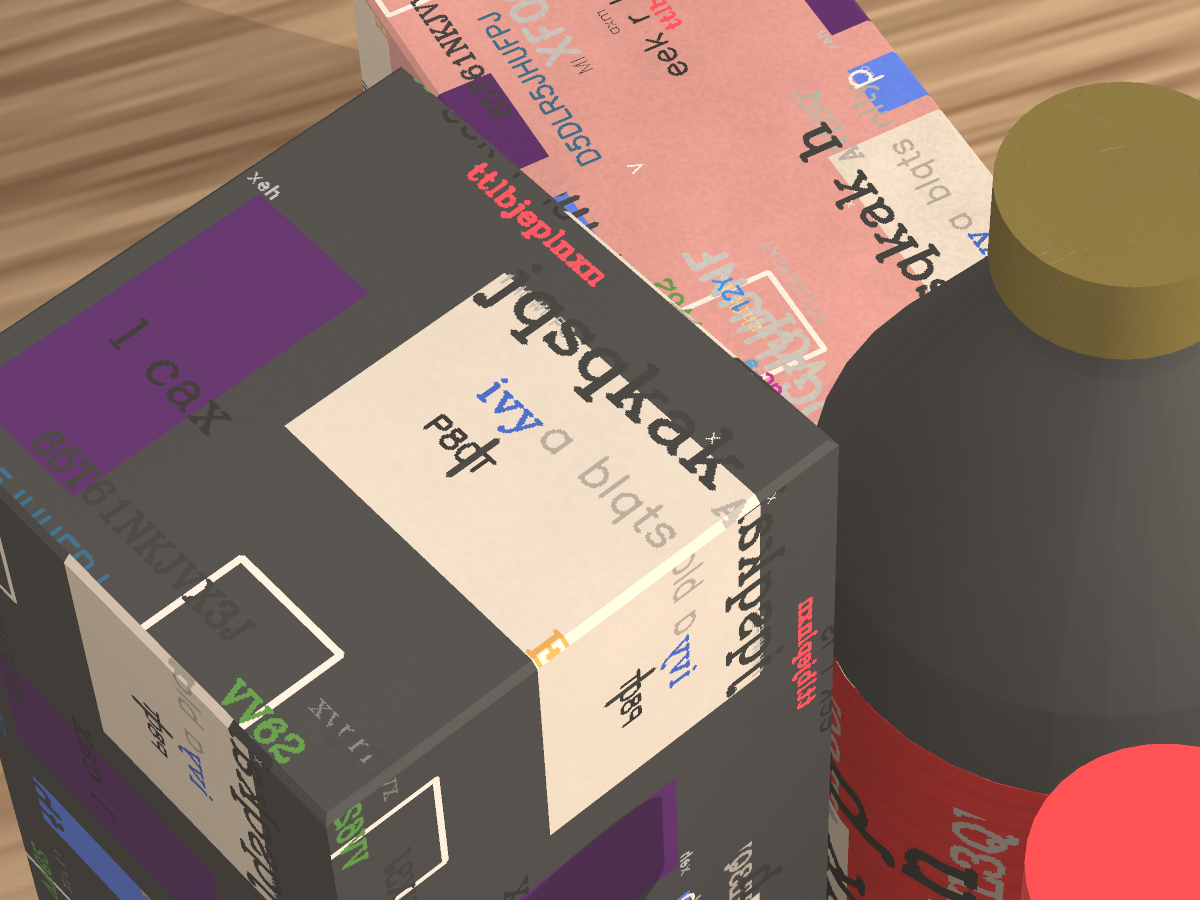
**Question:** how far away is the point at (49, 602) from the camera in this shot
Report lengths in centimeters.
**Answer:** I'd say 43.3 centimeters.

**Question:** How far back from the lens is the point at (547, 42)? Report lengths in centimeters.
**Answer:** The camera is 62.2 centimeters from the point at (547, 42).

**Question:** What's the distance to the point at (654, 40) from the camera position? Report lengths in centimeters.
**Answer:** Approximately 62.2 centimeters.

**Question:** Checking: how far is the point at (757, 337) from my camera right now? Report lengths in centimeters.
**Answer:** 58.8 centimeters from the camera.

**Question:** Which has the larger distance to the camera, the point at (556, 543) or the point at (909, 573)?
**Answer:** The point at (909, 573) is deeper.

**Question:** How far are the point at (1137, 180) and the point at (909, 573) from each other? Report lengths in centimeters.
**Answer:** About 5.8 centimeters, straight-line.

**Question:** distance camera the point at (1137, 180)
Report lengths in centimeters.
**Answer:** I'd say 46.5 centimeters.

